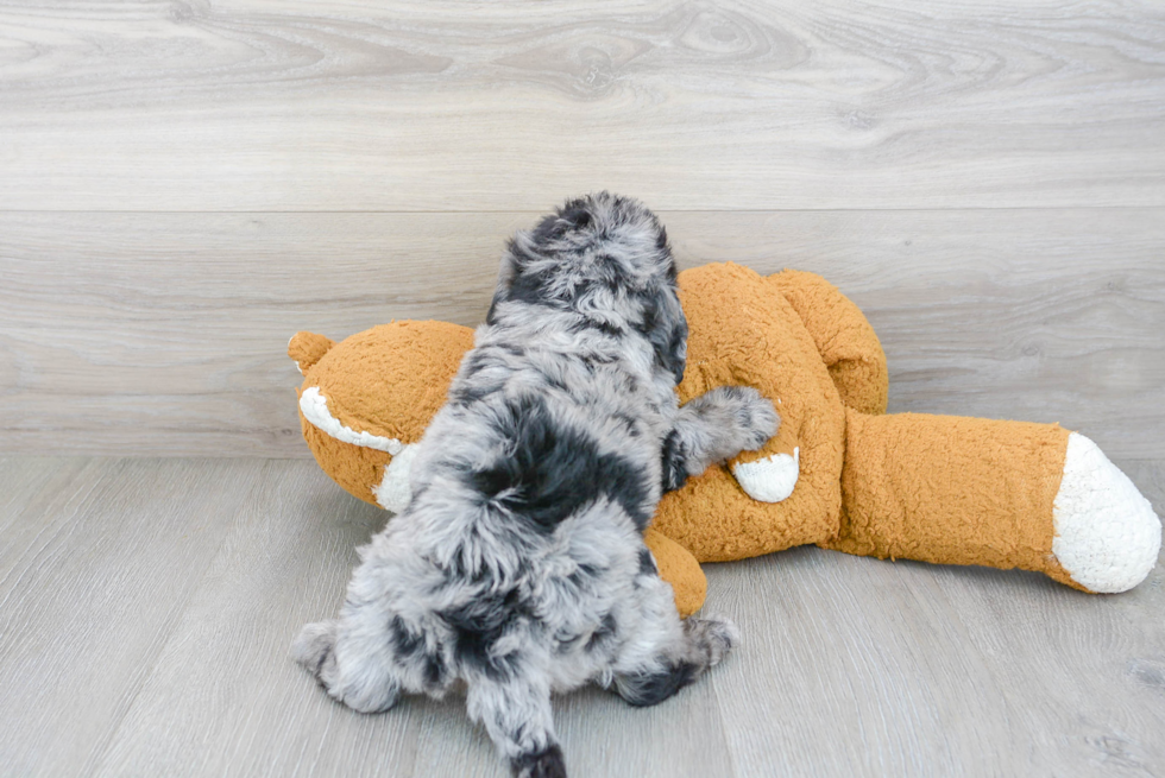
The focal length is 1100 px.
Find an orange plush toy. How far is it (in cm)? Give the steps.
Location: (799, 466)
Opposite edges: (300, 365), (1150, 507)
Apparent size = √((1150 - 300)² + (507 - 365)²) = 862 px
Actual size ≈ 56.0 cm
Distance = focal length · actual size / apparent size = 1100 · 56.0 / 862 = 71.5 cm
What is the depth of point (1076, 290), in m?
0.823
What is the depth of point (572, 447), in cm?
60.2
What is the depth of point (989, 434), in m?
0.717
